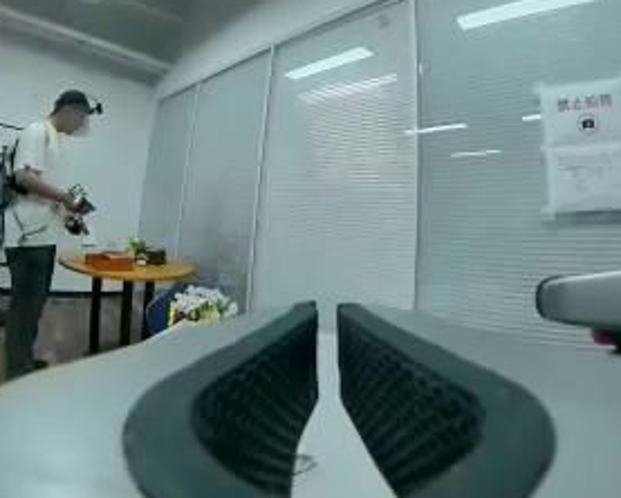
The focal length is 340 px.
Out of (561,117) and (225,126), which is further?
(225,126)

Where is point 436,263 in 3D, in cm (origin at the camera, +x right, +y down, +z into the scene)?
(53.5, 7.9, 144.6)

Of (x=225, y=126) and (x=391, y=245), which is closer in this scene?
(x=391, y=245)

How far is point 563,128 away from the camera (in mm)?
1024

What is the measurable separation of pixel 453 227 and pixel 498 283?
11.42 inches

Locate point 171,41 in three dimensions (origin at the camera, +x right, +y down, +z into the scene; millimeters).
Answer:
(-1855, -2538, 3607)

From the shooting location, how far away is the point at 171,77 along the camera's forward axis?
3485 mm

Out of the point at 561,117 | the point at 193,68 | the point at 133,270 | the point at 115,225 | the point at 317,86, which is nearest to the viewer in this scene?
the point at 561,117

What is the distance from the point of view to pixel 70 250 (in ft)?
11.872

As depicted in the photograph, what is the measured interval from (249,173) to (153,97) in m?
2.676

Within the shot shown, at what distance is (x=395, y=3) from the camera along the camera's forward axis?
56.24 inches

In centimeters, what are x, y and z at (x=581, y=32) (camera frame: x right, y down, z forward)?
(106.3, -74.9, 89.1)

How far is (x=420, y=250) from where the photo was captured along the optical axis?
149.5cm

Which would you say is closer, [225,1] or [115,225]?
[225,1]

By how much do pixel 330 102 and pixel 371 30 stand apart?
0.474m

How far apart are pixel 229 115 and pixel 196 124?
623mm

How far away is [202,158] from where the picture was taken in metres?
2.857

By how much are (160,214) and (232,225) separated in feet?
4.859

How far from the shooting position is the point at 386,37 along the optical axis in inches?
58.70

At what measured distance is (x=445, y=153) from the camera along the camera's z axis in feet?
4.489

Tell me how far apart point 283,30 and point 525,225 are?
6.653ft

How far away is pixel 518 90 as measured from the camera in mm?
1110

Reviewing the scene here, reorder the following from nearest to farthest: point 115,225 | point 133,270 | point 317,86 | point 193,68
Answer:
point 317,86, point 133,270, point 193,68, point 115,225
